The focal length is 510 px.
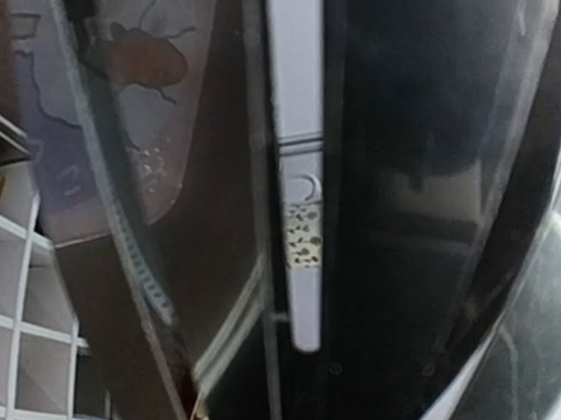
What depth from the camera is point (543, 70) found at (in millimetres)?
49

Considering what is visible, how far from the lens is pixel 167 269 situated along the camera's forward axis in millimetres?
61

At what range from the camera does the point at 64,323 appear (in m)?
0.265

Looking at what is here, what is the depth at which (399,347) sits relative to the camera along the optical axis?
0.195ft

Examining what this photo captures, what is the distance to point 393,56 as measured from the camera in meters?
0.049

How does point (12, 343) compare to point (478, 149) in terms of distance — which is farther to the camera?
point (12, 343)

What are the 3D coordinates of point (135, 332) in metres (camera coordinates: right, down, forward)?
(-0.020, 0.017, 0.067)

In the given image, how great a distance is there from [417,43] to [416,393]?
0.141ft

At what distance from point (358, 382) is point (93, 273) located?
3.7 cm

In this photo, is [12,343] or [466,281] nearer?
[466,281]

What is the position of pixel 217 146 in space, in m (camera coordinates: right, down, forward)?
(-0.007, -0.007, 0.055)

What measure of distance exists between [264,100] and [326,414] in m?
0.041

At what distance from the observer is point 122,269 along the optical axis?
6.4cm

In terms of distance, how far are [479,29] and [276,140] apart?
0.96 inches

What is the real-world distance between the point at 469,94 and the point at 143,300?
47 millimetres

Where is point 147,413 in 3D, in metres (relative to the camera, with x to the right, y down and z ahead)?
(-0.020, 0.031, 0.072)

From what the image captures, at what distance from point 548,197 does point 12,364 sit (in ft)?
0.787

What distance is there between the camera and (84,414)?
29.1 centimetres

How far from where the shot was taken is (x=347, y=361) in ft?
0.200

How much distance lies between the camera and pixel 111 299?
6.6 cm
